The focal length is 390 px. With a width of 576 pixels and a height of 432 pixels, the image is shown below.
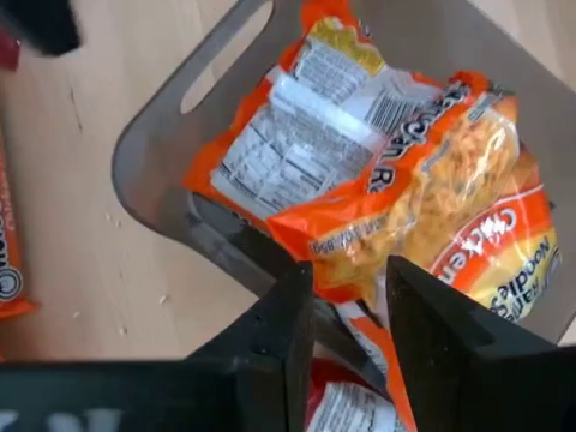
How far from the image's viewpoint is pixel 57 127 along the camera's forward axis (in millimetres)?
210

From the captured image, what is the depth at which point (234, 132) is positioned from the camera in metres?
0.175

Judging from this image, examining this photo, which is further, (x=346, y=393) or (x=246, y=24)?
(x=246, y=24)

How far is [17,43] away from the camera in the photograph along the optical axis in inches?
8.23

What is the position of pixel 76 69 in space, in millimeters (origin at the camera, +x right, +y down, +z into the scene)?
(-113, -79, 212)

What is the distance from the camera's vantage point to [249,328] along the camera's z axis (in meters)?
0.068

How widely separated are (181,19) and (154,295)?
0.152m

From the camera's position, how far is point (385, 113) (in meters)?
0.158

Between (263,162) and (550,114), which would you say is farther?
(550,114)

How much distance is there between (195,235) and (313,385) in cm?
9.7

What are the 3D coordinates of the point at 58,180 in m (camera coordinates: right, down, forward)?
(-0.119, -0.018, 0.208)

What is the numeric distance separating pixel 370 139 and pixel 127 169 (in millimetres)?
130

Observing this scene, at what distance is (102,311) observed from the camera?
20.5 centimetres

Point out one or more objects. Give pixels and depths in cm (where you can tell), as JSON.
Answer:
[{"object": "clear grey-tinted bin", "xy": [172, 147]}, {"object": "orange packet", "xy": [407, 205], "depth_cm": 12.6}]

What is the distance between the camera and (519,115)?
0.229 m

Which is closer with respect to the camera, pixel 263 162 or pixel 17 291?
pixel 263 162

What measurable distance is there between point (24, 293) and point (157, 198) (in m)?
0.080

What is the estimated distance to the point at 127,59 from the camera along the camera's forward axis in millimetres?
215
